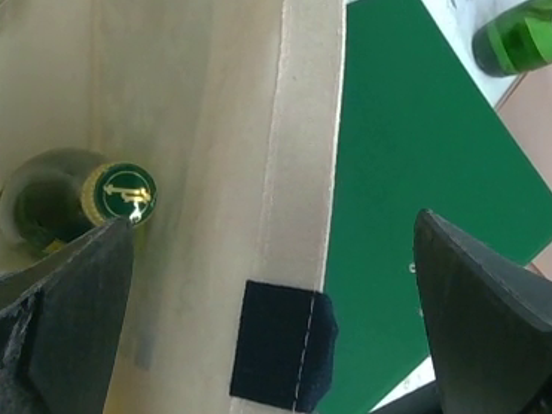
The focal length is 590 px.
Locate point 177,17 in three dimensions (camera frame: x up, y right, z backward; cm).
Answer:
(10.6, -5.5, -31.9)

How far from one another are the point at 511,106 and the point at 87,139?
45.2cm

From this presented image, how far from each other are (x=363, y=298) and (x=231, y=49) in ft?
0.794

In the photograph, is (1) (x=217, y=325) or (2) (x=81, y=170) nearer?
(1) (x=217, y=325)

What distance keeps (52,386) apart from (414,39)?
1.689 feet

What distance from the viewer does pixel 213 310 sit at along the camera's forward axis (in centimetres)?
21.9

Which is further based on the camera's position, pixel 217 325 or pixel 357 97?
pixel 357 97

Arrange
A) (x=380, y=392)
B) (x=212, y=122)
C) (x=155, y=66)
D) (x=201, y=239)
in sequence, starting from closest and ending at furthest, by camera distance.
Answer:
(x=201, y=239) < (x=212, y=122) < (x=155, y=66) < (x=380, y=392)

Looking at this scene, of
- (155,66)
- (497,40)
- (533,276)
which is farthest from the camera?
(497,40)

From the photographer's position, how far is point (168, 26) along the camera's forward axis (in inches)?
12.88

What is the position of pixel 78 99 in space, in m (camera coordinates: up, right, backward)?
(0.075, -0.138, -0.401)

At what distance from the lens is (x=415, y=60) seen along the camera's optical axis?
540mm

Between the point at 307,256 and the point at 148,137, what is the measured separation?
0.180 metres

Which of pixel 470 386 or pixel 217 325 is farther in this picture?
pixel 217 325

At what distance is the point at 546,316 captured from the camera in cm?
8.5

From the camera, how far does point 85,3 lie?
406mm

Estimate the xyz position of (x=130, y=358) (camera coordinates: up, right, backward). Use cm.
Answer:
(-7.3, -7.1, -28.9)

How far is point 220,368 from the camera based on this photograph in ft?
0.679

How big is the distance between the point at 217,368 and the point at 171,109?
160 mm

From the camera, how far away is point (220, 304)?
21.6 cm

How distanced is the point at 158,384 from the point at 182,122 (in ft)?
0.424

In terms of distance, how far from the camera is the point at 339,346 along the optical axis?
16.60 inches

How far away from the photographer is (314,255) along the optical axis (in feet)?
0.637
